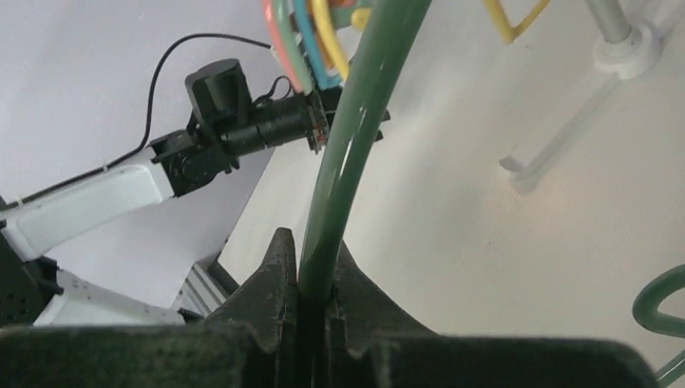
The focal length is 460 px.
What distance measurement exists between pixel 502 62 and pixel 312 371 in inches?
24.07

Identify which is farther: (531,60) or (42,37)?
(42,37)

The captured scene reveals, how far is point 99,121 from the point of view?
795 mm

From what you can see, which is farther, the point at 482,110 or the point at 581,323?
the point at 482,110

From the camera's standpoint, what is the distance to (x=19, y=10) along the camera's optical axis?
67.6cm

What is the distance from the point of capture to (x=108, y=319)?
0.578 metres

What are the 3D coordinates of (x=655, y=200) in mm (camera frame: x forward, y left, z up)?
(445, -297, -6)

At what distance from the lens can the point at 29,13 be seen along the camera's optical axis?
0.684 m

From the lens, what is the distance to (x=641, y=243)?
17.35 inches

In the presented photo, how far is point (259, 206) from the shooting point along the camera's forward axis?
90.9 centimetres

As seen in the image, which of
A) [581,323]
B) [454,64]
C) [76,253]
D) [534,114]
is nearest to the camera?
[581,323]

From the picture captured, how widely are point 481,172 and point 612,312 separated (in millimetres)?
217

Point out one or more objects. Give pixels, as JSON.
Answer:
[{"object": "hanger", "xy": [362, 109]}]

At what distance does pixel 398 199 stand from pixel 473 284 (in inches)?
6.85

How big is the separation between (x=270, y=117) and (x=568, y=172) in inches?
13.69

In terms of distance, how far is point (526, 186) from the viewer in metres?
0.540

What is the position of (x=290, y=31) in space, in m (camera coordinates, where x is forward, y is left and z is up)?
(0.254, 0.029, 0.092)

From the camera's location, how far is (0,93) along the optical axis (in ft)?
2.279
